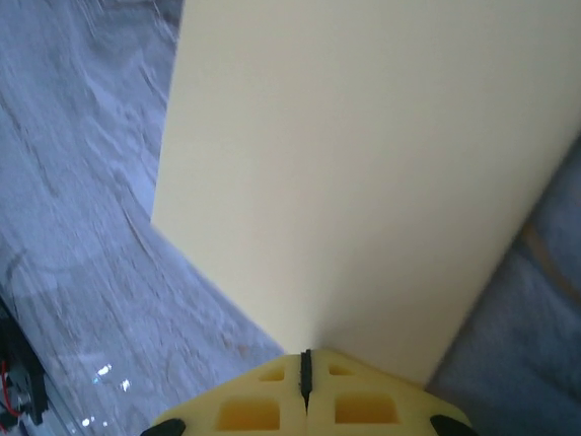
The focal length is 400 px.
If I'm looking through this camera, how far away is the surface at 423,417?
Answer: About 2.4in.
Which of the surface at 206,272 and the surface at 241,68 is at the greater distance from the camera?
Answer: The surface at 206,272.
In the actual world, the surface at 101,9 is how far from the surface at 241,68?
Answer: About 2.9in.
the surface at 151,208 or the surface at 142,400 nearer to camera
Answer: The surface at 151,208.
